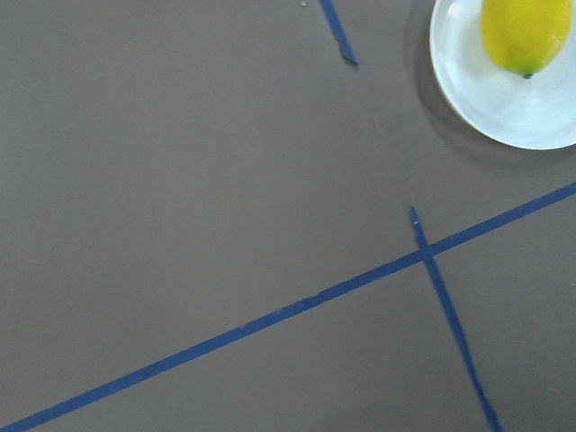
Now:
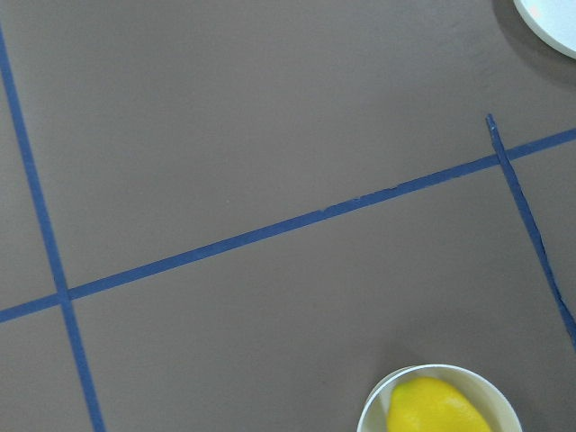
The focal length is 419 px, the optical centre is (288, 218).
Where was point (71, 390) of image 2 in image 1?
out of view
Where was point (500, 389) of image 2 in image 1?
out of view
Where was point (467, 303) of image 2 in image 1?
out of view
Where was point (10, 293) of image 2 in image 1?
out of view
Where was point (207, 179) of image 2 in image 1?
[41, 335]
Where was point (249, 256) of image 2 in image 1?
[97, 417]
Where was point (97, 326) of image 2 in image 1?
out of view
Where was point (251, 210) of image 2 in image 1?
[94, 366]
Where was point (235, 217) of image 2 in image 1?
[77, 376]
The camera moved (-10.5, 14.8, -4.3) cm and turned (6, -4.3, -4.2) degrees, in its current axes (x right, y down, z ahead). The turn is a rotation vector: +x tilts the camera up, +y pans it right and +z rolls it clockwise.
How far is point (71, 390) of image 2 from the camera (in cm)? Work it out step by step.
In image 1: out of view, so can't triangulate
Depth by eye: about 35.5 cm
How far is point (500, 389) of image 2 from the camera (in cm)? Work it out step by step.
In image 1: out of view, so can't triangulate
Depth by eye: about 34.9 cm
